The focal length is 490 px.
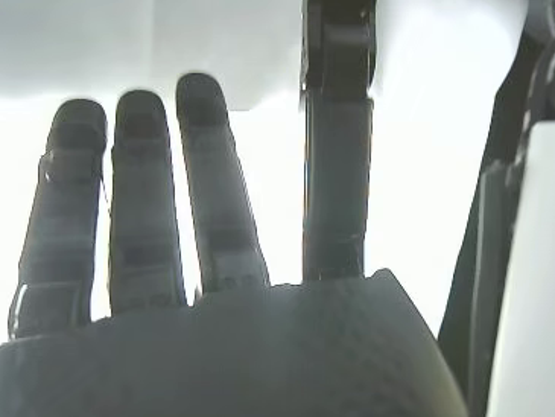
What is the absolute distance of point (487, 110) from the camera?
404 mm

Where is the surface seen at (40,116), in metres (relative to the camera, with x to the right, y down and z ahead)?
(-0.110, -0.042, 0.244)

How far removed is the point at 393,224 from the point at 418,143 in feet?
0.240

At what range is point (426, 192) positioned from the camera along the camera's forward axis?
0.427 metres

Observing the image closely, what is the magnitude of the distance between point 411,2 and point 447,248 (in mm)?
229

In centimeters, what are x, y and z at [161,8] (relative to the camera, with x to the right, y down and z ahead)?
(-5.7, -9.8, 25.9)

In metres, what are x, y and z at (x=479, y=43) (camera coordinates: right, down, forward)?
(0.157, -0.129, 0.377)

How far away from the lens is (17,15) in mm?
225

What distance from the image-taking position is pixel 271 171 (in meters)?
0.338

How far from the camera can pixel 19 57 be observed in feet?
0.756

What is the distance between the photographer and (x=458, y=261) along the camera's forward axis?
0.480 meters

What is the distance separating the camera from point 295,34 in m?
0.310

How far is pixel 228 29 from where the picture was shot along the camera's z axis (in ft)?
0.934

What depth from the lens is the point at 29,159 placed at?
24.6 cm

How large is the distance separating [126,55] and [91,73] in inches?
0.76
